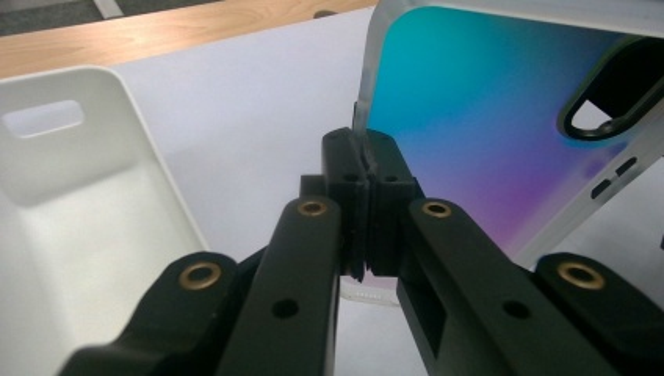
- the surface at (96, 310) depth value: 22 cm
- range the surface at (213, 129) to the surface at (91, 207): 12 cm
- the surface at (171, 216) distance from the surface at (472, 248): 25 cm
- measured depth of the surface at (91, 207): 26 cm
- direct distance the surface at (96, 310)–the surface at (464, 171): 24 cm
- farther from viewpoint the surface at (213, 129) vs the surface at (171, 216): the surface at (213, 129)
- lens-to-surface at (406, 105) distance: 11 cm
- the surface at (472, 248) or the surface at (464, 171) farther away: the surface at (464, 171)
